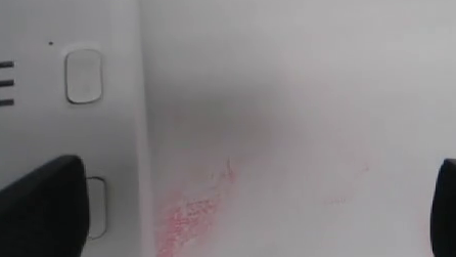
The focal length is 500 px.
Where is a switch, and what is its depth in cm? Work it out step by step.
Location: (84, 78)
Edge pixels: (83, 49), (83, 103)
Span in the image = 103 - 49 = 54 px
Real span ~ 1.8 cm
Distance = focal length * real span / span in the image = 500 * 1.8 / 54 = 16.7 cm
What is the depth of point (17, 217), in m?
0.090
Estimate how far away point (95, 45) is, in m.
0.168
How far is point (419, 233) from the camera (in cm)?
18.8
